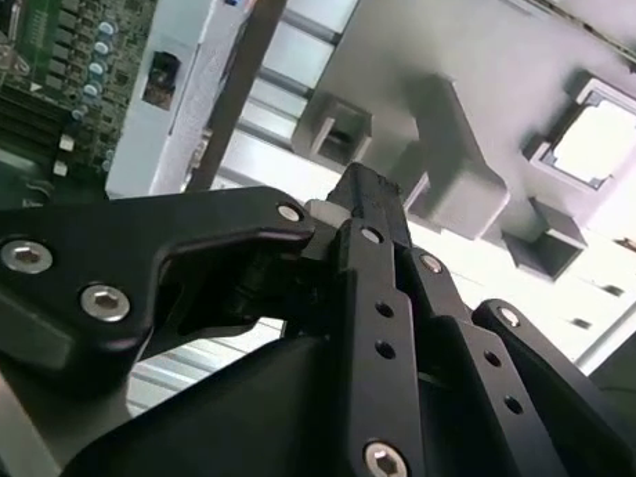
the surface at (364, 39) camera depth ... 0.332 meters.
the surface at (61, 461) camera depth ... 0.063 meters.
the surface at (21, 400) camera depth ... 0.067 meters.
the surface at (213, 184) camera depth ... 0.400 meters.
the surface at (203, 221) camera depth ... 0.097 meters.
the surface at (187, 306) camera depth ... 0.101 meters.
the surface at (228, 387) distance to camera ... 0.074 meters.
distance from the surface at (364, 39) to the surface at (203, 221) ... 0.268 meters.
